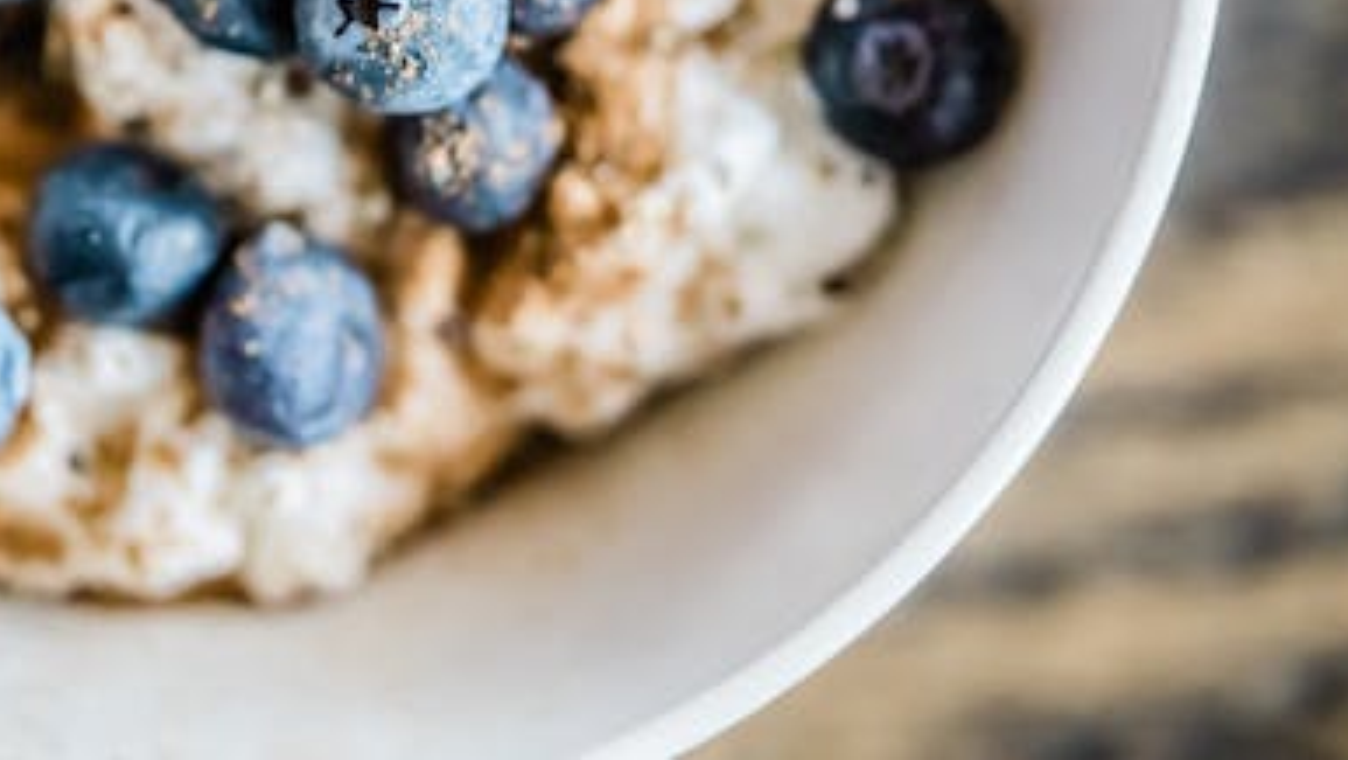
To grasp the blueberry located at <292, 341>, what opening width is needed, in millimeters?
12 mm
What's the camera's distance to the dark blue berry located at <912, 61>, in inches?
9.7 in
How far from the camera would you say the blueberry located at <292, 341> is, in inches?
9.6 in
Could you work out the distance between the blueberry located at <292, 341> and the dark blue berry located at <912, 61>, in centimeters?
4.5 cm
